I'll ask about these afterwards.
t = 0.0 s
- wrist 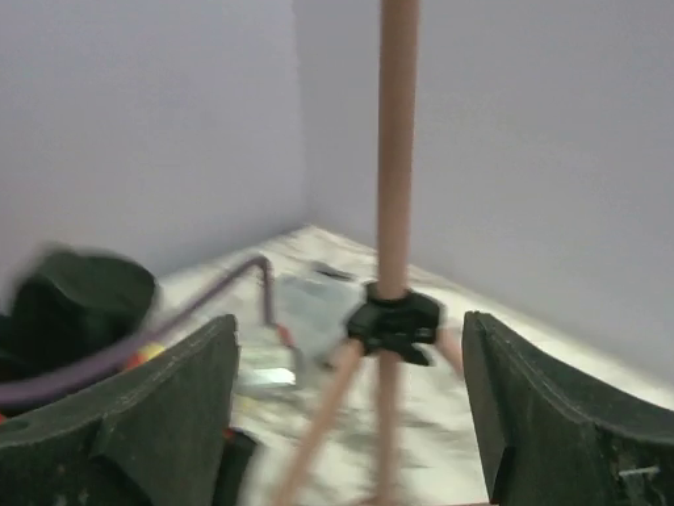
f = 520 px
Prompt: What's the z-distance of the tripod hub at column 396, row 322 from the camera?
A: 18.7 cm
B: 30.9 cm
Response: B

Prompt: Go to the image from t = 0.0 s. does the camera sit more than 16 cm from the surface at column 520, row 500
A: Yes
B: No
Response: B

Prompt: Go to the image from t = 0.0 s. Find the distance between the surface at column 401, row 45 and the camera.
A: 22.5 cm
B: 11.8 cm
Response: A

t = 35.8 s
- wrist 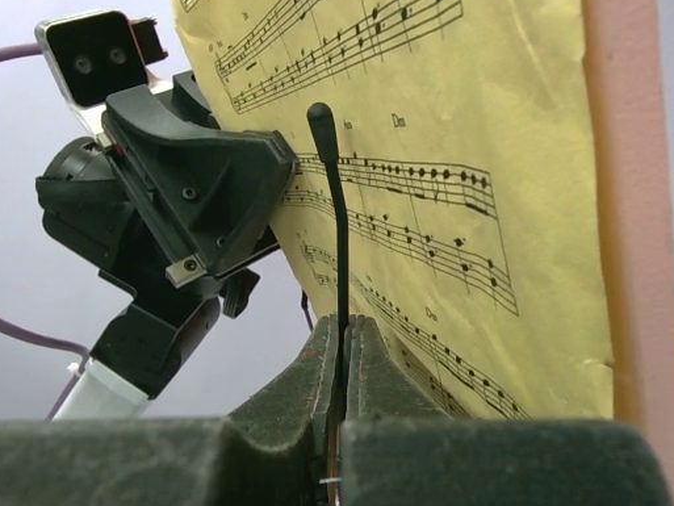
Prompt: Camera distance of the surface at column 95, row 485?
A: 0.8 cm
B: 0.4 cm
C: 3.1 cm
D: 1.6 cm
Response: C

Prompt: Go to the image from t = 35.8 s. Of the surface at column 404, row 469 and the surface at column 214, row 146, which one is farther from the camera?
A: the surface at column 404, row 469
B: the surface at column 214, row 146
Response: B

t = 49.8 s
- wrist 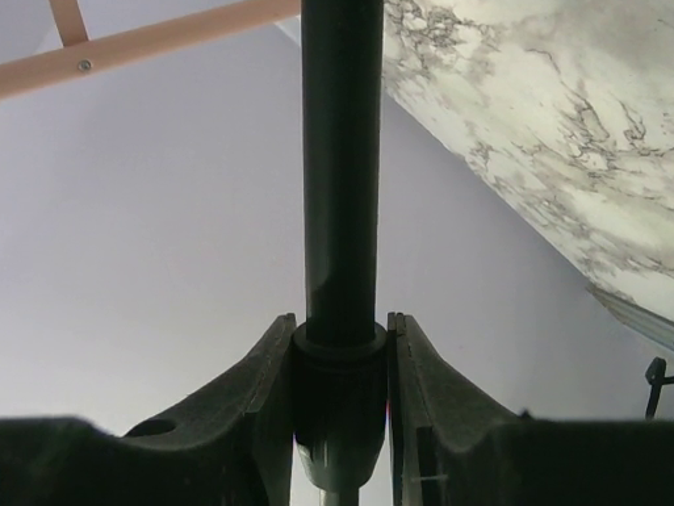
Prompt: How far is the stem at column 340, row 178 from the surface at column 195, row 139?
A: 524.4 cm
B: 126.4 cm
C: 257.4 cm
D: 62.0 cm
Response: D

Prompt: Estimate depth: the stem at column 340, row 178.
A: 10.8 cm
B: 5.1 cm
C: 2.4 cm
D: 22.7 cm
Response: A

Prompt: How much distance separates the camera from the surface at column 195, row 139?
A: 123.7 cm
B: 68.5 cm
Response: B

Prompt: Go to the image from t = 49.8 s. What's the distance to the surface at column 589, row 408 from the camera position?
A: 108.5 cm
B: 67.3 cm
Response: B

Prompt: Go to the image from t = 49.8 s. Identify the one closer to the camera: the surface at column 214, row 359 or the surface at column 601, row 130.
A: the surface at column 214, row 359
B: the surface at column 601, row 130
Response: B

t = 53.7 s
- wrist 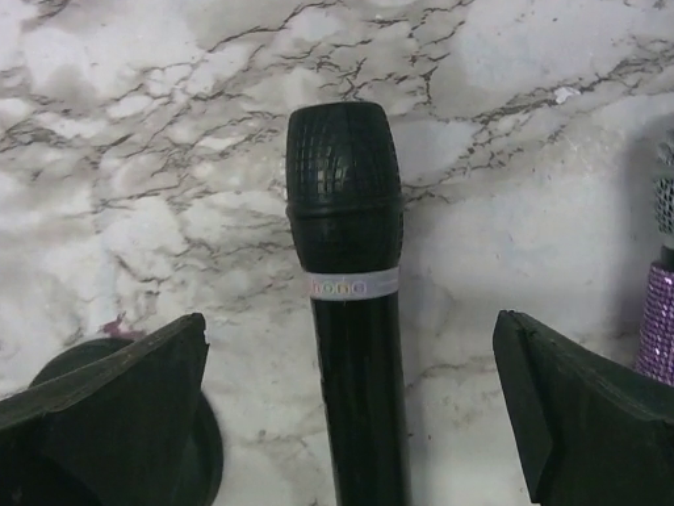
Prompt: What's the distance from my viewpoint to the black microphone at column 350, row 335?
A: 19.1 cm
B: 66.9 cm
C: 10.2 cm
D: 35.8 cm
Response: A

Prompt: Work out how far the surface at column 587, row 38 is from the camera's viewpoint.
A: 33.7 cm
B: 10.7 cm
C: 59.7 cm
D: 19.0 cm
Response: D

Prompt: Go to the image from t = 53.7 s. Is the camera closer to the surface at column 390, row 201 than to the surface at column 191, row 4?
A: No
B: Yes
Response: B

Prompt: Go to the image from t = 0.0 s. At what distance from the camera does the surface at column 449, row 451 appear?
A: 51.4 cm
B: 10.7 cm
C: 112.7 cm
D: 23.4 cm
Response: A

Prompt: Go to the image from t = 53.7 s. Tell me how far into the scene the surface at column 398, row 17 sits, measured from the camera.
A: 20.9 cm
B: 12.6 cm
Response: A

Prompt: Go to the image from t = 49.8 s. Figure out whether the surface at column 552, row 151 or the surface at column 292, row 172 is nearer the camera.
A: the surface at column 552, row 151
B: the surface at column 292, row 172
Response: A

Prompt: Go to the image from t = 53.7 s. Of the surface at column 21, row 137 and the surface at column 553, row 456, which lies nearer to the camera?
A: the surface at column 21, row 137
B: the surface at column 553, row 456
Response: B

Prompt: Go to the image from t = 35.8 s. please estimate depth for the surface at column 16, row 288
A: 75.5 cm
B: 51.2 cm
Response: A

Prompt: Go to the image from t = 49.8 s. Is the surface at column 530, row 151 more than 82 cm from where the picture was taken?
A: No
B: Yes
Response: A

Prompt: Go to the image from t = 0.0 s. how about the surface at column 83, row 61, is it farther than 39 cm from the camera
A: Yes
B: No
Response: A

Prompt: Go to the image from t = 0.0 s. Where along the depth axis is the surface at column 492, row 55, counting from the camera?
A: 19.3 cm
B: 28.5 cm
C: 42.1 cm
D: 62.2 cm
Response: D

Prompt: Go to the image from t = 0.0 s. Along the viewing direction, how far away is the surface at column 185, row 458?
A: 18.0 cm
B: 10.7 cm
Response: B

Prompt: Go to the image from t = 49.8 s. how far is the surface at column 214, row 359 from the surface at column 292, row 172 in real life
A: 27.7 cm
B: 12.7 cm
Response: A

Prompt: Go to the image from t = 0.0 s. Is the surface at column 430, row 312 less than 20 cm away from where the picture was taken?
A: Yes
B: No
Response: B

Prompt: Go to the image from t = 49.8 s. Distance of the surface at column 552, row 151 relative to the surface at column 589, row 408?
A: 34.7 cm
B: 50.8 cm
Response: B

